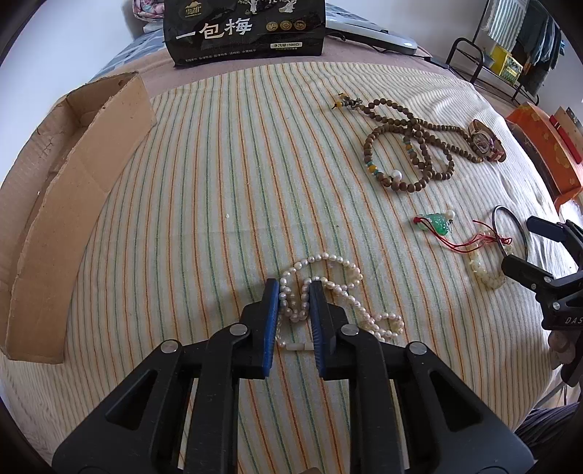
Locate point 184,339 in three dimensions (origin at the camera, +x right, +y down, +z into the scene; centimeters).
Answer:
(-6.0, 6.1, 10.5)

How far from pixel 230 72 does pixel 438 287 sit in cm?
31.8

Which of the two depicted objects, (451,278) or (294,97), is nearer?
(451,278)

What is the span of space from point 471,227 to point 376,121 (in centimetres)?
13.1

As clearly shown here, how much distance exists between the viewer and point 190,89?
0.207 meters

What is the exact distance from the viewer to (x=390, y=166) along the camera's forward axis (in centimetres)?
16.3

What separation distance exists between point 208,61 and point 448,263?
38.3cm

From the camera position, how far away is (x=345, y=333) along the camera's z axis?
77 millimetres

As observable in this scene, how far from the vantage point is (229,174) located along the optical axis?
0.152 meters

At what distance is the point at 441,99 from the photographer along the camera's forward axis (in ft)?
0.743

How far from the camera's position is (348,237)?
0.442 ft

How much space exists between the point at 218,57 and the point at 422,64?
38.4 cm

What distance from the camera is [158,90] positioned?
0.715ft

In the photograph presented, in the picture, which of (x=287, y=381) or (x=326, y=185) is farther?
(x=326, y=185)

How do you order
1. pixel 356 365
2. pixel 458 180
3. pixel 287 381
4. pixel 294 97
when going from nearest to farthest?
pixel 356 365
pixel 287 381
pixel 458 180
pixel 294 97

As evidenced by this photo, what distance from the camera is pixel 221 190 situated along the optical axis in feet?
0.479

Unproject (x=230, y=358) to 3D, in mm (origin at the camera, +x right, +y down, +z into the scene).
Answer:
(-19, 40, 60)

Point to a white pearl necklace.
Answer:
(339,288)

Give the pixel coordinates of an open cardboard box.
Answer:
(73, 204)

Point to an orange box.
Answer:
(543, 146)
